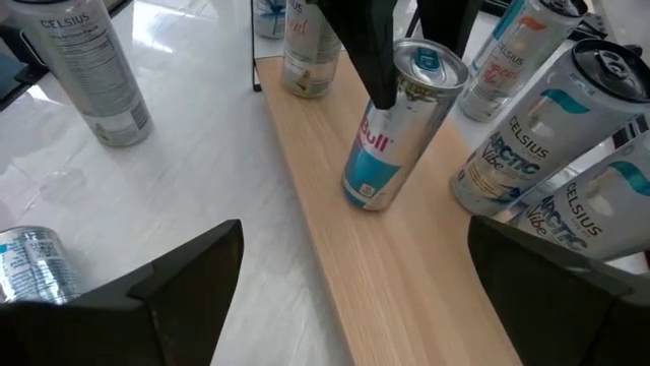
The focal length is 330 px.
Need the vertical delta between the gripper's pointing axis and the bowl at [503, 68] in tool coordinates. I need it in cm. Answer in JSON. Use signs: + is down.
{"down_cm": null}
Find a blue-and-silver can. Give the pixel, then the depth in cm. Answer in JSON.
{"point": [391, 127], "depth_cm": 20.6}
